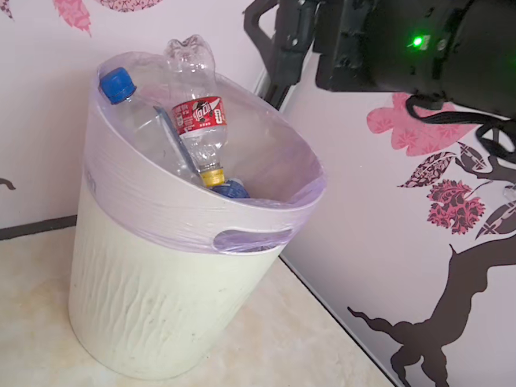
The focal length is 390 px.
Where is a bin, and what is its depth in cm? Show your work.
Location: (174, 251)
Endpoints: (78, 209), (297, 231)
Apparent span = √((297 − 78)² + (231 − 209)²) = 220 px
Physical span ≈ 22.0 cm
Depth = focal length × physical span / apparent span = 390 × 22.0 / 220 = 39.0 cm
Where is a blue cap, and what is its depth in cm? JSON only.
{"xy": [116, 83], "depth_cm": 38.5}
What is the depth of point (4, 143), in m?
0.542
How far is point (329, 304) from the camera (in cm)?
84.5
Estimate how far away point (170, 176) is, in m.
0.320
